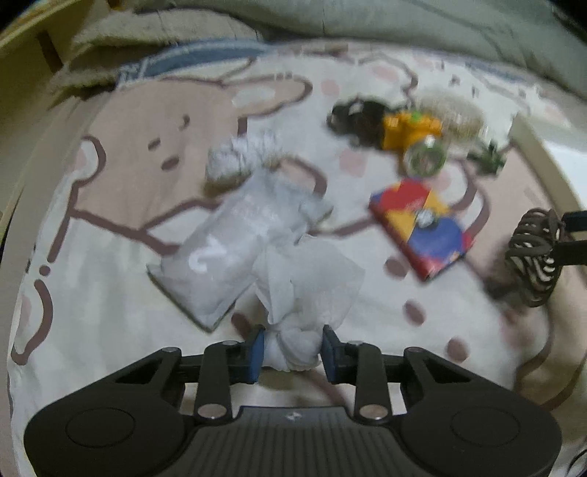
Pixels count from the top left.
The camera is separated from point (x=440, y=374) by 3.1 inches.
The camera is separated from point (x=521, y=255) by 6.7 inches.
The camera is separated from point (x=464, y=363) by 6.8 inches.
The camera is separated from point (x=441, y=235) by 8.4 inches.
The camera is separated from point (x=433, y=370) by 3.2 inches.
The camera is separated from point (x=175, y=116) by 12.6 inches.
